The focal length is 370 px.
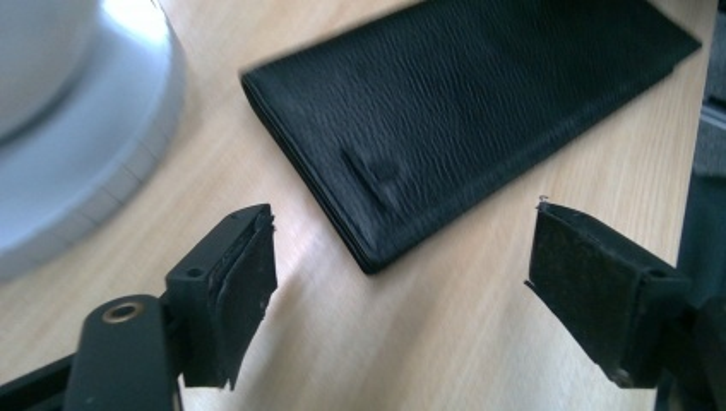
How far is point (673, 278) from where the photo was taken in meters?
0.06

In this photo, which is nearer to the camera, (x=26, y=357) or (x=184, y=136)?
(x=26, y=357)

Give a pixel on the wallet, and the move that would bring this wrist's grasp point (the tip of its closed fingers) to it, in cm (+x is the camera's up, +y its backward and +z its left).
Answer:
[463,110], offset (4.5, -3.2, -2.9)

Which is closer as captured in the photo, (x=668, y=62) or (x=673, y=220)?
(x=673, y=220)

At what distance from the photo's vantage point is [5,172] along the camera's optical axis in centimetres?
12.3

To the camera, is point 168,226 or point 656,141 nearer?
point 168,226

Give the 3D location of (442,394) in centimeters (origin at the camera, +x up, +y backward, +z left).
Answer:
(-6.0, -11.7, -2.5)

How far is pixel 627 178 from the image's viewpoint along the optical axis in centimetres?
15.5

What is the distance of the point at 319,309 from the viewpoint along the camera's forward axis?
12.5cm

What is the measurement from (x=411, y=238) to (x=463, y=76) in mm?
74

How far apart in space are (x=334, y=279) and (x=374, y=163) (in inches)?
1.70

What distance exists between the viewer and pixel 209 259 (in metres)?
0.07

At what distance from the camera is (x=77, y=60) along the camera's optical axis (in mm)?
116

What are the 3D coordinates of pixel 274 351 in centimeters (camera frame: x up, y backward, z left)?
(-4.7, -11.9, 2.8)

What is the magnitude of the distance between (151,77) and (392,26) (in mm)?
100

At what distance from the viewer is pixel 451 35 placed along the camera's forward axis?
0.526ft

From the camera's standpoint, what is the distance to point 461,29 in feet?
0.53

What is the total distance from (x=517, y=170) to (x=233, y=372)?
11.7cm
